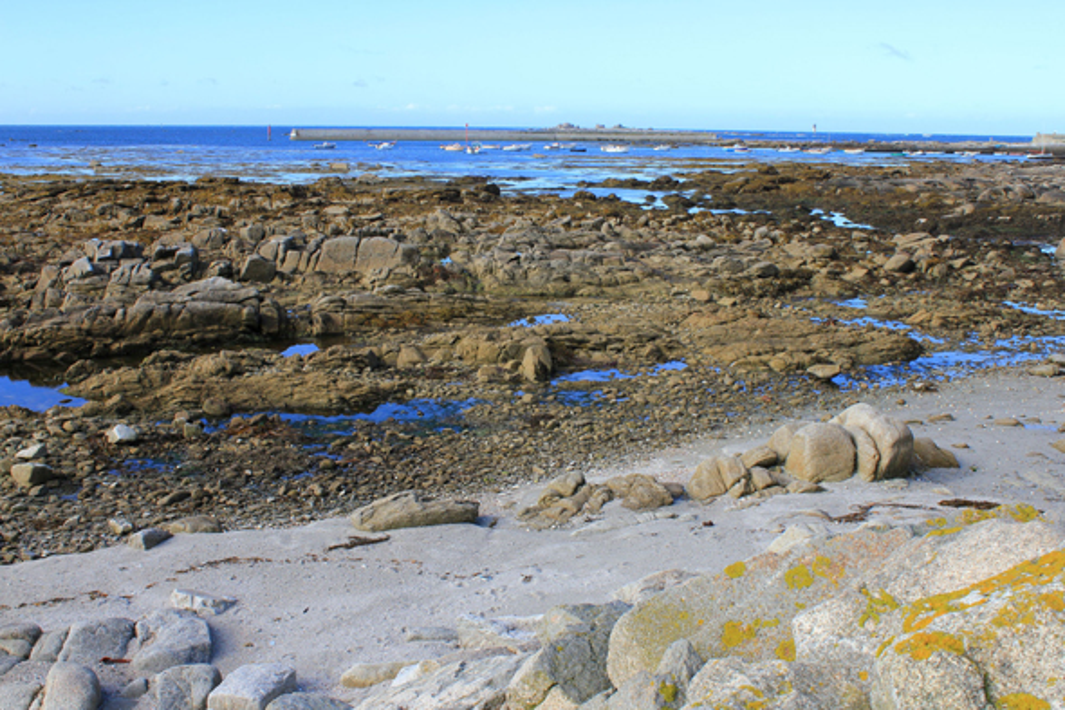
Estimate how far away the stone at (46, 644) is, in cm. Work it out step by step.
Edges: (28, 658), (69, 627)
Real size ≈ 33.8 cm
Apparent size = √((69 - 28)² + (658 - 627)²) = 51 px
Focal length ≈ 720 px
Distance = focal length · real size / apparent size = 720 · 33.8 / 51 = 477.2 cm
